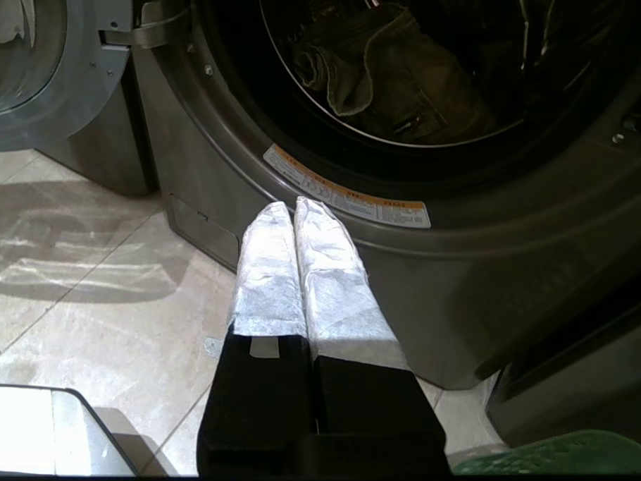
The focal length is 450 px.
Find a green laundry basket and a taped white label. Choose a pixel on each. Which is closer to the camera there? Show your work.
Green laundry basket: pixel (586, 452), depth: about 49.9 cm
Taped white label: pixel (395, 212), depth: about 56.1 cm
Comparison: 49.9 < 56.1
Closer: green laundry basket
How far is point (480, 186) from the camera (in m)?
0.484
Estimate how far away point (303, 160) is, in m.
0.606
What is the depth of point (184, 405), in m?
0.742
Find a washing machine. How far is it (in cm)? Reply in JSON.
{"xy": [504, 218], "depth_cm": 48.3}
